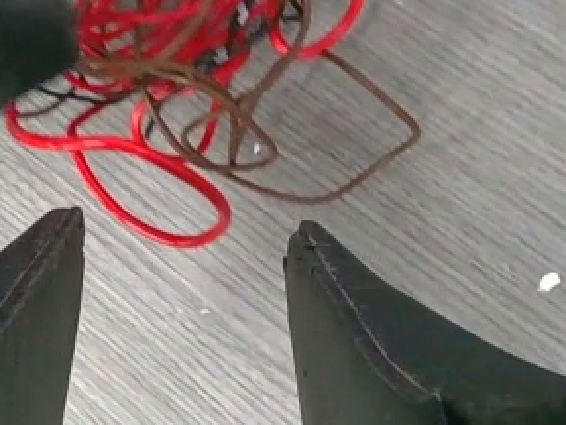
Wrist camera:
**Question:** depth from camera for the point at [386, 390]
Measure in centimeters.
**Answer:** roughly 8 cm

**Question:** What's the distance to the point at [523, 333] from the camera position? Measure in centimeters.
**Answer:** roughly 20 cm

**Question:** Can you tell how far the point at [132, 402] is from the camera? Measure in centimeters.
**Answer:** roughly 23 cm

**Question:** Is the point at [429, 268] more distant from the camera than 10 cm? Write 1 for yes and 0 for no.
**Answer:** 1

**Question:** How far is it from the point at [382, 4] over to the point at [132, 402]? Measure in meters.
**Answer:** roughly 0.14 m

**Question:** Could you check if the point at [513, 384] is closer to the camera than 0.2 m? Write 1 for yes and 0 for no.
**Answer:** 1

